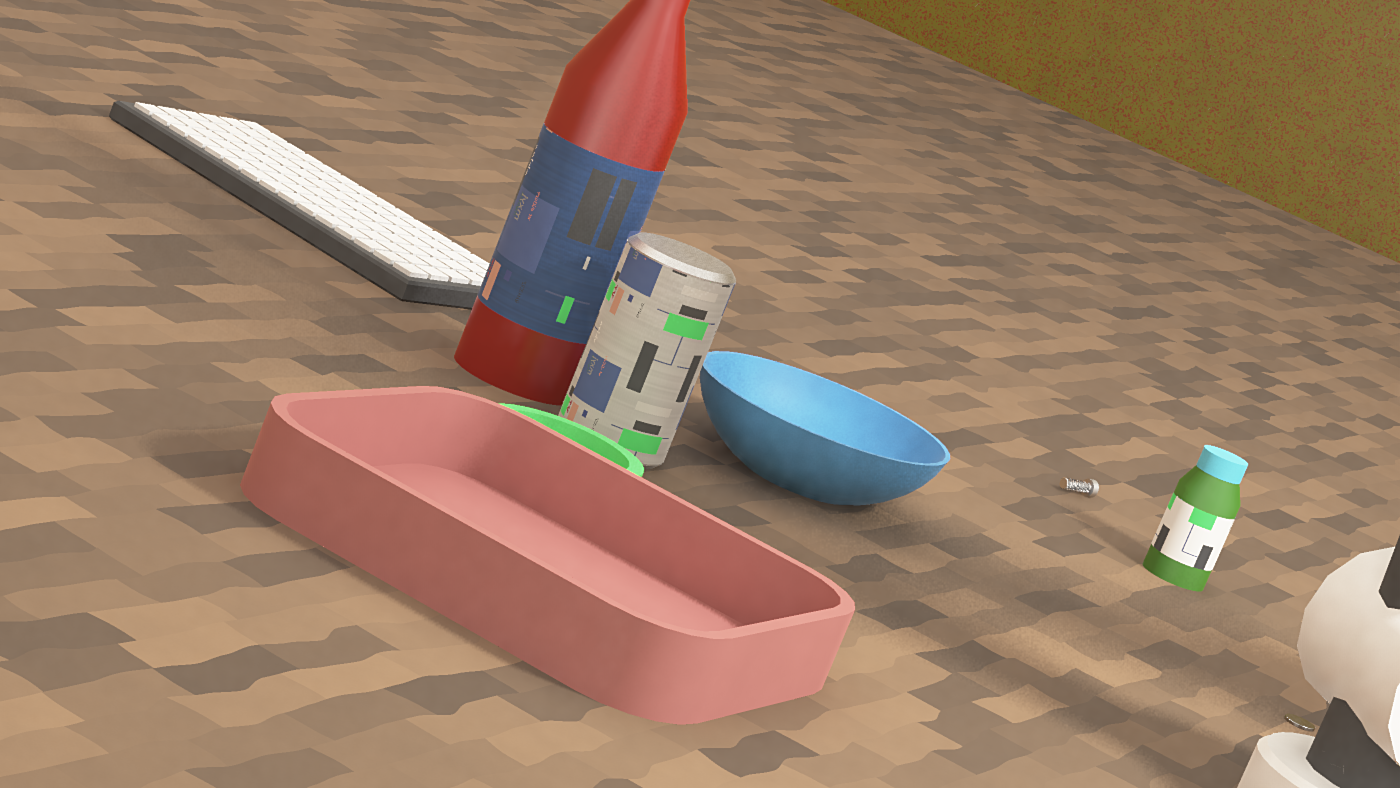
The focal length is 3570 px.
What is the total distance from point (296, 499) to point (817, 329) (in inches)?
38.55

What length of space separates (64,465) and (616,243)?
1.680 feet

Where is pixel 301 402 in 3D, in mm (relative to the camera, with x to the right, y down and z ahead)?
(-193, 4, 1726)

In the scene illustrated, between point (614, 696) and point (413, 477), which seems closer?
point (614, 696)

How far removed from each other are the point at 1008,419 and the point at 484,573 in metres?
0.990

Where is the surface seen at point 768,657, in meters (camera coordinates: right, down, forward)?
(0.032, 0.123, 1.671)

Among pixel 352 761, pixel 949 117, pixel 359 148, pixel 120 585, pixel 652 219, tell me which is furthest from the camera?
pixel 949 117

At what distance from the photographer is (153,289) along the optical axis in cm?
199.3

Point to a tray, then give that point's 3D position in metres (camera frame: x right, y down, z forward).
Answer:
[564,530], at (-0.070, 0.070, 1.838)

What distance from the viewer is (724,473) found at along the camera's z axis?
6.869ft

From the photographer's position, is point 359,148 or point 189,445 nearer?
point 189,445

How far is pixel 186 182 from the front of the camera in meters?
2.276

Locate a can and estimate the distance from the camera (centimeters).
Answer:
(649, 344), 199.8 centimeters

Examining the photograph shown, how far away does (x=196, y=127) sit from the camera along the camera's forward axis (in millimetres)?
2365

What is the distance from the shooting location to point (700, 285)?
6.538 feet

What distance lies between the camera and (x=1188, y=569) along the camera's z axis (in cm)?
226.4

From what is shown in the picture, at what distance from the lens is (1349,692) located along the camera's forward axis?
5.933 ft

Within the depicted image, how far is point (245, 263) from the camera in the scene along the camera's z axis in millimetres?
2132

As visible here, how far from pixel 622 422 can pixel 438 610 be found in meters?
0.385
